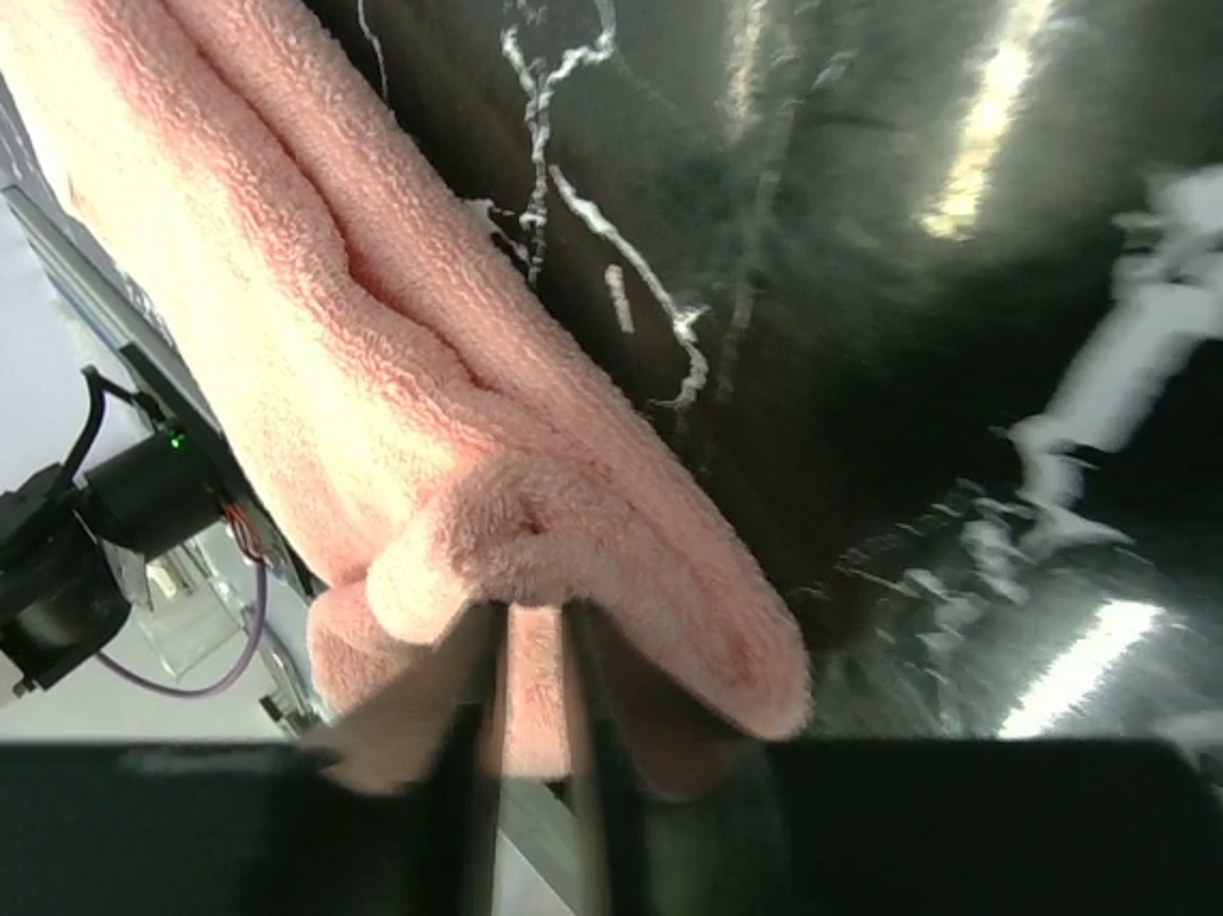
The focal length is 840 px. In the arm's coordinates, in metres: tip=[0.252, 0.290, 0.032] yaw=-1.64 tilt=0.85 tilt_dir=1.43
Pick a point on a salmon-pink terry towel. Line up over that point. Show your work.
Salmon-pink terry towel: pixel (430, 436)
Where the gripper would land: (643, 517)
Offset right in the picture ≈ -0.025 m
Offset up in the picture ≈ 0.023 m
Picture right, in the arm's axes = (cos(yaw), sin(yaw)) = (cos(-1.64), sin(-1.64)) = (-0.069, -0.998)
Picture up, in the arm's axes = (-sin(yaw), cos(yaw)) = (0.998, -0.069)
Move = offset right × picture right + offset up × picture up = -0.025 × (-0.069, -0.998) + 0.023 × (0.998, -0.069) = (0.025, 0.023) m
Goal = tip + move = (0.252, 0.290) + (0.025, 0.023) = (0.277, 0.313) m
Distance to move = √(0.025² + 0.023²) = 0.034 m
Lined up before the move (within 0.02 m)? 0.034 ≥ 0.02, so no
